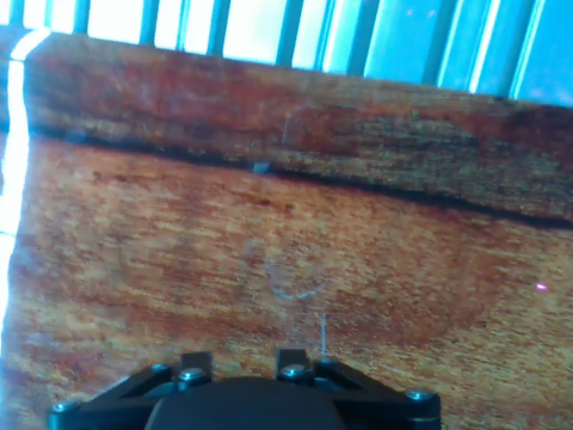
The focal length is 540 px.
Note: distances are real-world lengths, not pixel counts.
(1) Work out how far the point at column 55, row 321 is from the point at column 405, row 61.
Solution: Just about 267 millimeters.
(2) How far does the point at column 54, row 161 lie from the point of view of this shot?
Solution: I'd say 321 millimeters.
(3) What's the range from the camera to the point at column 405, row 61?
Solution: Roughly 296 millimeters from the viewpoint.
(4) What's the distance from my viewpoint to the point at column 55, row 321?
Solution: It's about 344 millimeters away.
(5) If I'm looking through this camera, how far away is the point at column 262, row 227?
Solution: Around 321 millimeters.
